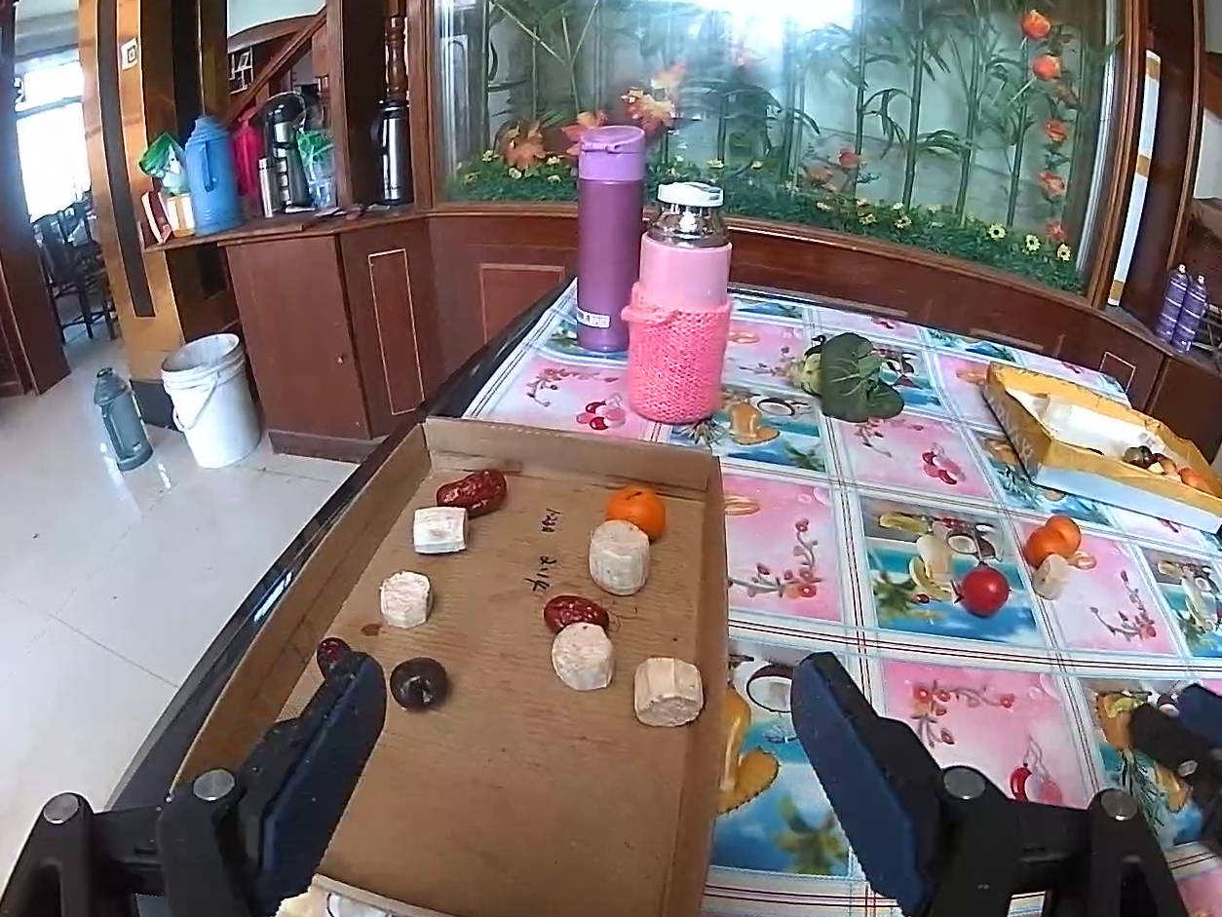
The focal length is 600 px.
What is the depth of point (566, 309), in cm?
66.8
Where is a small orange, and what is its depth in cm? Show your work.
Location: (634, 512)
Opposite edges: (611, 495), (666, 522)
Size in the image = √((666 − 611)² + (522 − 495)²) = 61 px
Actual size ≈ 3.6 cm
Distance from the camera = focal length × actual size / size in the image = 600 × 3.6 / 61 = 35.4 cm
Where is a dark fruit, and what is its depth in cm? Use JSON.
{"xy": [420, 682], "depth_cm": 25.4}
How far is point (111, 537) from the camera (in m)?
1.427
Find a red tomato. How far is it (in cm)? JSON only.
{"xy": [983, 590], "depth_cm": 30.7}
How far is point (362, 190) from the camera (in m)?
1.419
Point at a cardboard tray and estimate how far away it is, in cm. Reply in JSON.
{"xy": [496, 814], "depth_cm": 22.3}
